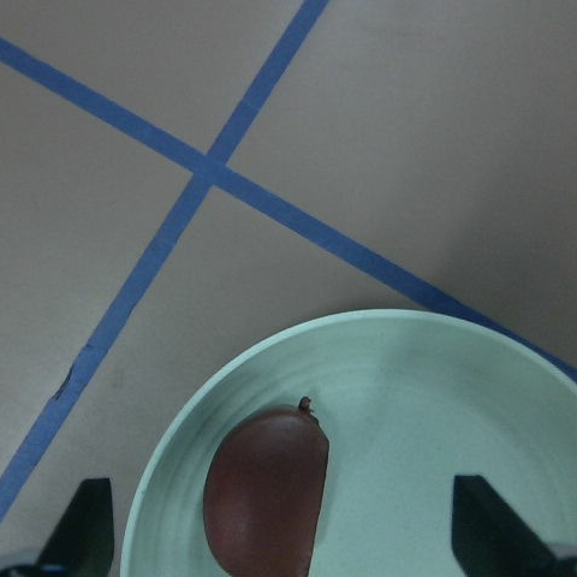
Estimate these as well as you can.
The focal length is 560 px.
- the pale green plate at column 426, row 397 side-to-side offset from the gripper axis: Right: 66 mm
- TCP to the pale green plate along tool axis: 70 mm
